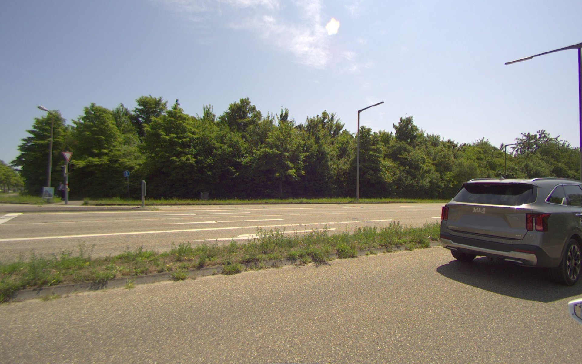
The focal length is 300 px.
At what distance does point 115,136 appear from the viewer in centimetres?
3653

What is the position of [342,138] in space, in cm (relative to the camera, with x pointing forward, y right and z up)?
(3834, 639, 561)

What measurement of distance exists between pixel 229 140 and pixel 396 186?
21572mm

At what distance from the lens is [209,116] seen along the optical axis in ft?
118

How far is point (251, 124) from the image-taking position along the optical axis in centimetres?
3603

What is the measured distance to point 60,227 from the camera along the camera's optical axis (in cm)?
916

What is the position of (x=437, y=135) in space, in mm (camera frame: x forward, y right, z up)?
(52748, 25564, 8270)

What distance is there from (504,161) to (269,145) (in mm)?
41595

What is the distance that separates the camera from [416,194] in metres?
39.4

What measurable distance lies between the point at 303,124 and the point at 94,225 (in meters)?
28.0

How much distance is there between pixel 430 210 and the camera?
511 cm

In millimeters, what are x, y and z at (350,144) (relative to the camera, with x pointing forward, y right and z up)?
(40315, 7769, 5104)

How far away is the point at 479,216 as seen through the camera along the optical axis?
4472 millimetres

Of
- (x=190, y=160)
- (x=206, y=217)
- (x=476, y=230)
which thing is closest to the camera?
(x=476, y=230)

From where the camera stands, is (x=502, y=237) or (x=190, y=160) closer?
(x=502, y=237)

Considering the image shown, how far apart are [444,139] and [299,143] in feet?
111

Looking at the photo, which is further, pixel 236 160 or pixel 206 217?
pixel 236 160

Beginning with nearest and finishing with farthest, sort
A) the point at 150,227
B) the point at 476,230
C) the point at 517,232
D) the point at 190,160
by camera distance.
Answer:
the point at 517,232 → the point at 476,230 → the point at 150,227 → the point at 190,160

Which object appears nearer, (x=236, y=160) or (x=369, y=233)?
(x=369, y=233)

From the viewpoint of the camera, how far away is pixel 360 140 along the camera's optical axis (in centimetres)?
3437

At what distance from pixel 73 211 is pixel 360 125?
1146 inches

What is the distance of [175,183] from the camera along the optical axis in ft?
96.8

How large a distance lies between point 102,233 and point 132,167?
24.1 m
